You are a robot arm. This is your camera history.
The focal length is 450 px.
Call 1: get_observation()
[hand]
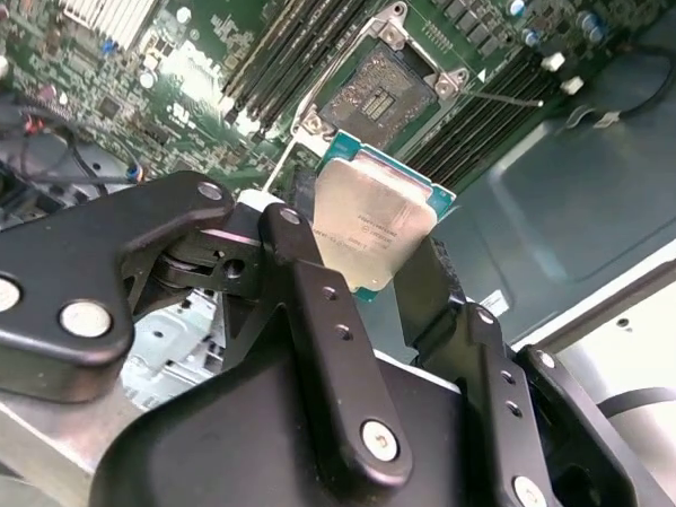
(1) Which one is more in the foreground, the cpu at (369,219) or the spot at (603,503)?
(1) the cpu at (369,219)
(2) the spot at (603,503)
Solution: (2)
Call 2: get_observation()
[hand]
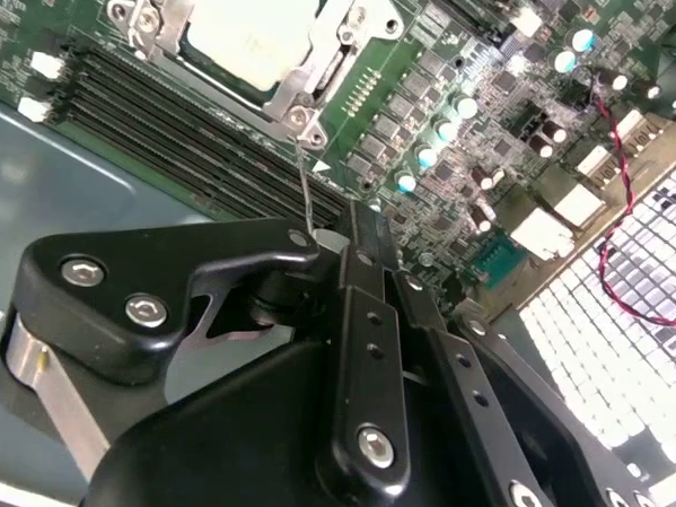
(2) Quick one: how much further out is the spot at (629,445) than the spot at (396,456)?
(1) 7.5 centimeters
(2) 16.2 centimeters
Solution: (1)
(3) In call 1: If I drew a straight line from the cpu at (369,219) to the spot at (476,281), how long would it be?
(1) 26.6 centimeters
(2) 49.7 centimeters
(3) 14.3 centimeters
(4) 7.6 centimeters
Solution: (3)
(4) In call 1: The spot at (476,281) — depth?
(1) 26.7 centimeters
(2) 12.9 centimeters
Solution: (1)
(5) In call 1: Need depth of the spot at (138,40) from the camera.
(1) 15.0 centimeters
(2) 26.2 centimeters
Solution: (2)
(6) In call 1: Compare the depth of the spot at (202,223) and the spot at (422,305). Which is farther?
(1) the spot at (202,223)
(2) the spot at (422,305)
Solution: (2)
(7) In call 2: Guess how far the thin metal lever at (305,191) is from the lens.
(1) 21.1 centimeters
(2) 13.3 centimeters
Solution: (1)
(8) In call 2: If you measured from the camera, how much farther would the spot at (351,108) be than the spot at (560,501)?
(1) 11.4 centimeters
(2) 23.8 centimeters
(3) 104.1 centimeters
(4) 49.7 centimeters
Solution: (1)
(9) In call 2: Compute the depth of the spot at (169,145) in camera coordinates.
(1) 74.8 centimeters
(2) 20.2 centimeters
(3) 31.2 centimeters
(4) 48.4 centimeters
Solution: (2)
